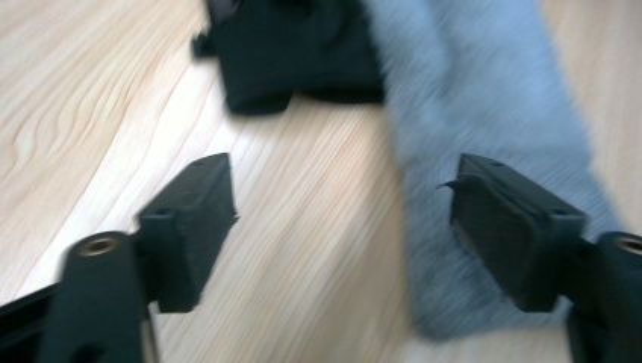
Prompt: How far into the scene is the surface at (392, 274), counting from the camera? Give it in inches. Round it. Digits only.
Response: 5

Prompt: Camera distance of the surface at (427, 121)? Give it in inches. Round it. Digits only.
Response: 6

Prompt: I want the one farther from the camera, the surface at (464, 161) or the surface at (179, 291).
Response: surface at (464, 161)

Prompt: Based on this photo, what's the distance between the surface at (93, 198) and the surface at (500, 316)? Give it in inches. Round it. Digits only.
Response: 7

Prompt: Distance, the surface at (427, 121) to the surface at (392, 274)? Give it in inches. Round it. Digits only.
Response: 3

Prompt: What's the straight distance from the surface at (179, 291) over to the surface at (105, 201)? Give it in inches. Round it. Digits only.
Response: 3

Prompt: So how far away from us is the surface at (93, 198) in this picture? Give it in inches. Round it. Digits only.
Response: 5

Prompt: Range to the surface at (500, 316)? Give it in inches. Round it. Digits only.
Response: 5

